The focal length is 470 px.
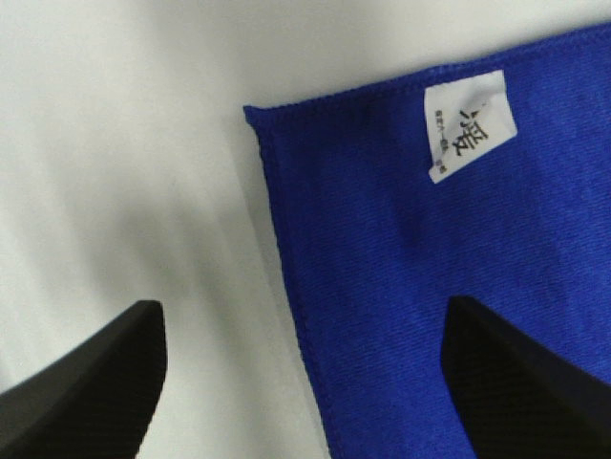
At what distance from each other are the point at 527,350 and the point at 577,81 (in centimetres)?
11.1

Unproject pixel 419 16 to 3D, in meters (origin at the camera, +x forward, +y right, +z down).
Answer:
(0.154, 0.038, -0.062)

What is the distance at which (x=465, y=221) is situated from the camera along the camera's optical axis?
0.163m

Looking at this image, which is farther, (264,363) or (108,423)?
(264,363)

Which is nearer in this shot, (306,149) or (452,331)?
(452,331)

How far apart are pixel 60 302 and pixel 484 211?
5.70 inches

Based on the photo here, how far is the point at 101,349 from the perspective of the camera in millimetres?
91

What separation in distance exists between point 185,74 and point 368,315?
10.1 centimetres

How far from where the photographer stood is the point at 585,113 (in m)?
0.162

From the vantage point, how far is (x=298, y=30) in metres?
0.151

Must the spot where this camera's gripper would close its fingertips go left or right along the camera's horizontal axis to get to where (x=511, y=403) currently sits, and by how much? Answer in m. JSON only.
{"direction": "right", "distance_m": 0.039}

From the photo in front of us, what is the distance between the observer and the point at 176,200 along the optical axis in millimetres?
154

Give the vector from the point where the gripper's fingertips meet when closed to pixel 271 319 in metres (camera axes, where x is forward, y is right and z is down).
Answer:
(0.041, -0.011, 0.006)

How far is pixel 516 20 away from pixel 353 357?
12.7 centimetres

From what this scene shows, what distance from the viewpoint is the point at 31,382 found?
0.261 feet

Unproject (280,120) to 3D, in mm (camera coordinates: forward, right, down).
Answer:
(151, -8, -28)

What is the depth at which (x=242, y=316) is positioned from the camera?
16.1 centimetres

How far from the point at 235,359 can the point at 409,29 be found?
0.409ft

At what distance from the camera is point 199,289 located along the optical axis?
6.23 inches

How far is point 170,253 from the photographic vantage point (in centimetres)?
15.6

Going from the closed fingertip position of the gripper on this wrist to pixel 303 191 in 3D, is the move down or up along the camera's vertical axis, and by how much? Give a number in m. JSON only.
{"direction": "up", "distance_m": 0.037}

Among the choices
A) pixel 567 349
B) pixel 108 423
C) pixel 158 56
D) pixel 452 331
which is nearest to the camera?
pixel 108 423

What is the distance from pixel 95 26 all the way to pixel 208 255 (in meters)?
0.079

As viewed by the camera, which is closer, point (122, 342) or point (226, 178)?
point (122, 342)

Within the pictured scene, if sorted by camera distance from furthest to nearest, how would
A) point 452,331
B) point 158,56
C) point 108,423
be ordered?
1. point 158,56
2. point 452,331
3. point 108,423

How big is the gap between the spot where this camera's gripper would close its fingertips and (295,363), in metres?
0.050

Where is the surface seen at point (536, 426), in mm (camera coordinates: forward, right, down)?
(80, 39, 36)
